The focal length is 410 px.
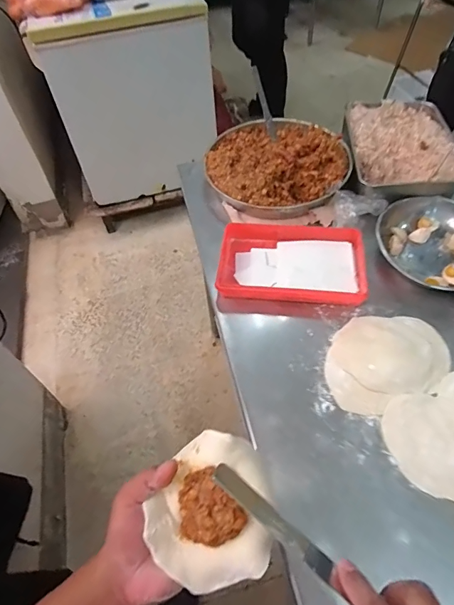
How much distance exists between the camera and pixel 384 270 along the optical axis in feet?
2.817

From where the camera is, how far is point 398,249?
86.4cm

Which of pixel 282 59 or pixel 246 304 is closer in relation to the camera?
pixel 246 304

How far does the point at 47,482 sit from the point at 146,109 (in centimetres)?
150.8

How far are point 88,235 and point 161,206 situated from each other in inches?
17.35

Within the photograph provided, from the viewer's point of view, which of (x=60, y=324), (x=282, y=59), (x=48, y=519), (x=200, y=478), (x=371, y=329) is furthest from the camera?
(x=282, y=59)

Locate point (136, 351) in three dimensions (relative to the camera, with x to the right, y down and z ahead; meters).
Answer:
(-0.390, 0.208, 1.807)

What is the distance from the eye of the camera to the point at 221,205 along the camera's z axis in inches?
39.46

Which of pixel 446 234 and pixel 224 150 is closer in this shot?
pixel 446 234

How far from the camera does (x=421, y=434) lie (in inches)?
25.46

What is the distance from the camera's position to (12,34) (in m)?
1.834

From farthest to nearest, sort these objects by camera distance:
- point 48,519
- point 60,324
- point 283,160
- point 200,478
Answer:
point 60,324, point 48,519, point 283,160, point 200,478

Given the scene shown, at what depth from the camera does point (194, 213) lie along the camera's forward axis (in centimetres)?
104.6

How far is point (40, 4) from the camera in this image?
1.385 meters

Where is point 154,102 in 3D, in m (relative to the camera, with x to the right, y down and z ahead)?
(-0.325, -0.901, 1.773)

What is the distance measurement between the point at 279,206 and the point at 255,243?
102 millimetres

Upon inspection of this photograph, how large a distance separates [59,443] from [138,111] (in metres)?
1.417

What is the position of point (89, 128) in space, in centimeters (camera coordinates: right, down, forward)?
(-61.5, -78.1, 177.3)

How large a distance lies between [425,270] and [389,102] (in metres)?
0.523

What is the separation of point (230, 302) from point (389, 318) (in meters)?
0.308

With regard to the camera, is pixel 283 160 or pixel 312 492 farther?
pixel 283 160

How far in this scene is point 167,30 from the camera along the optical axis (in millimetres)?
1518

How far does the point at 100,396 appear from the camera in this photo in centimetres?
170.7
